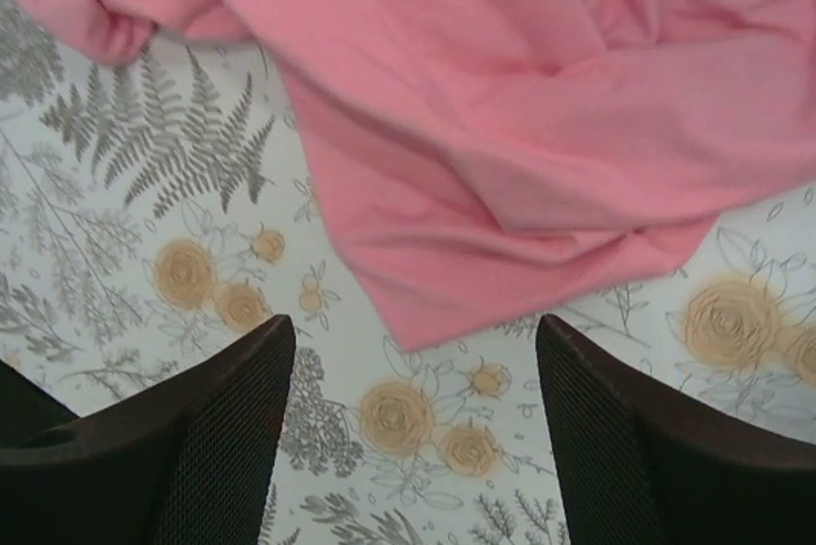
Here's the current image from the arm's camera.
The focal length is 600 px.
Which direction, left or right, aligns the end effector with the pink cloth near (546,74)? right
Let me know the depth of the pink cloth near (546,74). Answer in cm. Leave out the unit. 28.6
